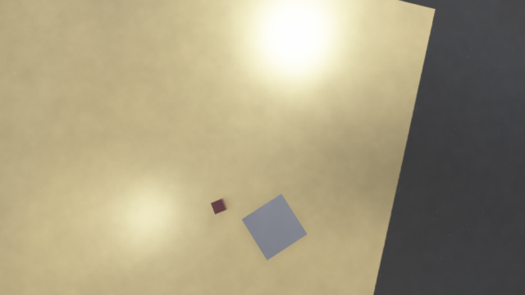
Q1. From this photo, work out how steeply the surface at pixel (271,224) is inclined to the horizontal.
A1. 0°

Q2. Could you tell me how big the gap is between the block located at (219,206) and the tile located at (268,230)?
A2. 4 centimeters

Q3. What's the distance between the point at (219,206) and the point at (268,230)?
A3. 12 centimeters

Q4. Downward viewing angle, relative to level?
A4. 84°

